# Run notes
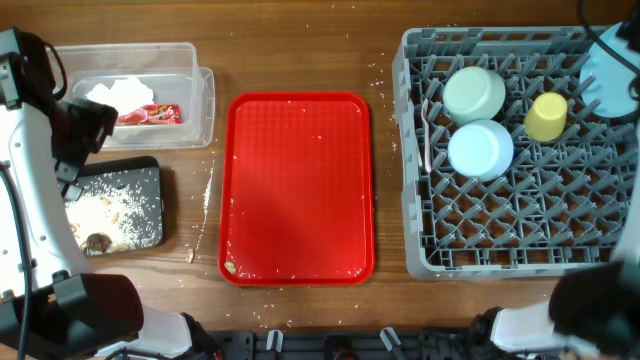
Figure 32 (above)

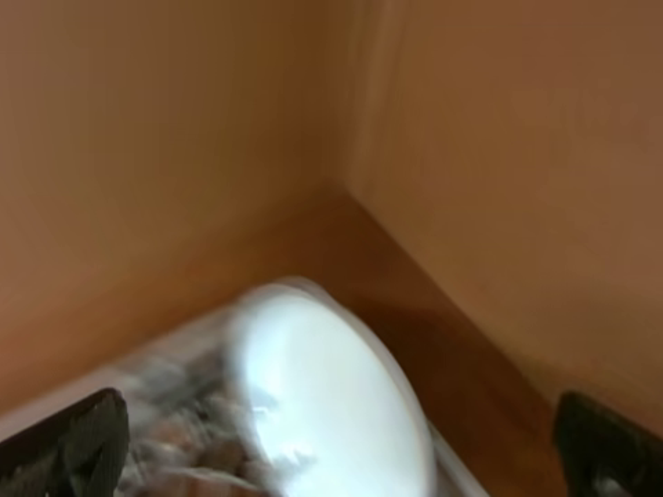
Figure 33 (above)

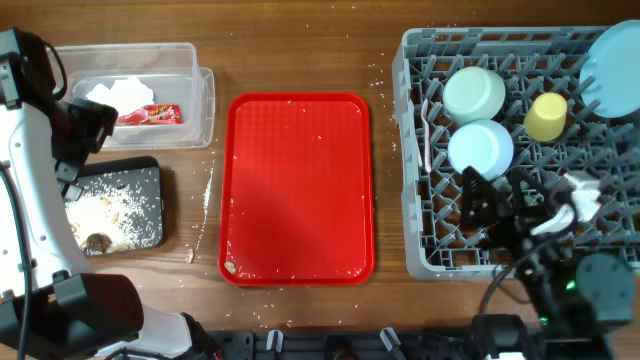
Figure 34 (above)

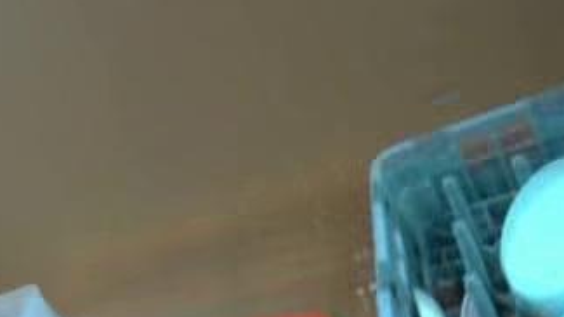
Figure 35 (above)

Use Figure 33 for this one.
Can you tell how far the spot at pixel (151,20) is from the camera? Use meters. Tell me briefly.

The spot at pixel (151,20) sits 0.325 meters from the camera.

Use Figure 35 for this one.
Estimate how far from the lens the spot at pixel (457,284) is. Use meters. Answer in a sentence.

The spot at pixel (457,284) appears at a camera distance of 0.482 meters.

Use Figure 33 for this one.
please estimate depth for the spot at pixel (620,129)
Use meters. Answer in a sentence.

Looking through the camera, the spot at pixel (620,129) is about 0.308 meters away.

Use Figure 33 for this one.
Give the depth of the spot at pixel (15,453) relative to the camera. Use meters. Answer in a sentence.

From the look of it, the spot at pixel (15,453) is 0.066 meters from the camera.

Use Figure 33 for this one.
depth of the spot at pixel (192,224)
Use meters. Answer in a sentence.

Looking through the camera, the spot at pixel (192,224) is about 0.498 meters away.

